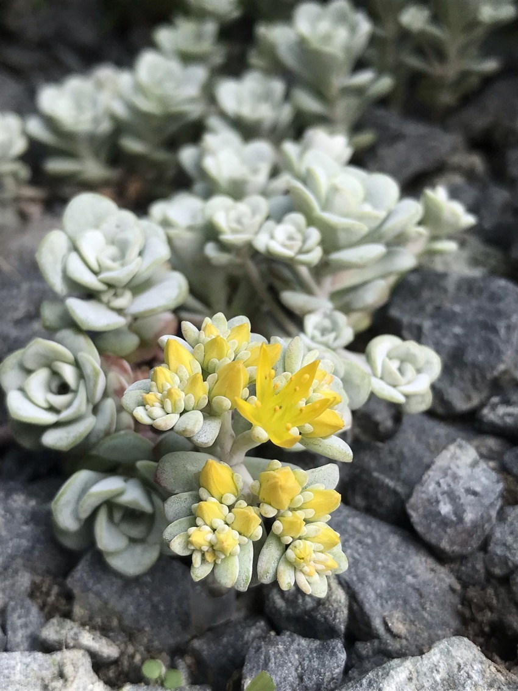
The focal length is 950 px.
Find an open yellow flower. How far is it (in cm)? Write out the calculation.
Pixel: (284, 404)
Opposite edges: (256, 383), (328, 434)
Size in pixels = sqrt((328 - 256)**2 + (434 - 383)**2) = 88 px
Physical size ~ 1.6 cm
Distance = focal length * physical size / size in pixels = 950 * 1.6 / 88 = 17.3 cm
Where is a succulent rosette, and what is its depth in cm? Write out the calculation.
Pixel: (109, 274)
Opposite edges: (68, 204), (149, 341)
Size in pixels = sqrt((149 - 68)**2 + (341 - 204)**2) = 159 px
Physical size ~ 3.4 cm
Distance = focal length * physical size / size in pixels = 950 * 3.4 / 159 = 20.3 cm
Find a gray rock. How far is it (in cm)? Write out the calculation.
Pixel: (139, 599)
Opposite edges: (67, 583), (228, 616)
Size in pixels = sqrt((228 - 67)**2 + (616 - 583)**2) = 164 px
Physical size ~ 3.4 cm
Distance = focal length * physical size / size in pixels = 950 * 3.4 / 164 = 19.7 cm
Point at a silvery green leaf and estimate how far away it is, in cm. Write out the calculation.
Pixel: (55, 260)
Opposite edges: (52, 230), (58, 294)
Size in pixels = sqrt((58 - 52)**2 + (294 - 230)**2) = 64 px
Physical size ~ 1.4 cm
Distance = focal length * physical size / size in pixels = 950 * 1.4 / 64 = 20.8 cm
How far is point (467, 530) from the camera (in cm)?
19.7
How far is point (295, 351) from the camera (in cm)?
17.8
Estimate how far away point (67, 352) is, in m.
0.20
